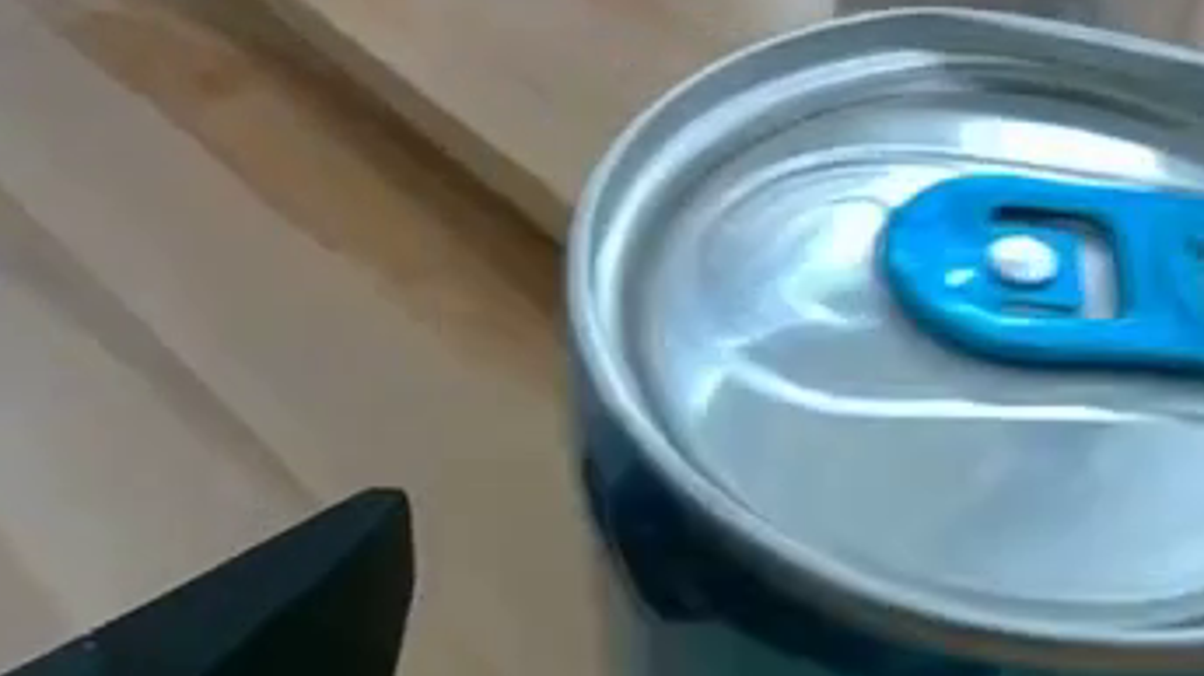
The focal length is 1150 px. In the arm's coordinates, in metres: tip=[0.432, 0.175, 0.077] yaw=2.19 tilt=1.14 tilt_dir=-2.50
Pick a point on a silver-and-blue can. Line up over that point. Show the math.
Silver-and-blue can: at (1097, 345)
Going straight down, the gripper lands at: (826, 556)
Gap right in the picture ≈ 0.015 m
Gap up in the picture ≈ -0.014 m (measured parallel to the ground, though from here the point appears above the landing spot)
Picture right, in the arm's axes = (cos(yaw), sin(yaw)) = (cos(2.19), sin(2.19)) = (-0.580, 0.814)
Picture up, in the arm's axes = (-sin(yaw), cos(yaw)) = (-0.814, -0.580)
Move = gap right × picture right + gap up × picture up = 0.015 × (-0.580, 0.814) + (-0.014) × (-0.814, -0.580) = (0.003, 0.020) m
Goal = tip + move = (0.432, 0.175) + (0.003, 0.020) = (0.435, 0.195) m
Length of the move = √(0.003² + 0.020²) = 0.02022 m
Lined up before the move (within 0.02 m)? 0.02022 ≥ 0.02, so no
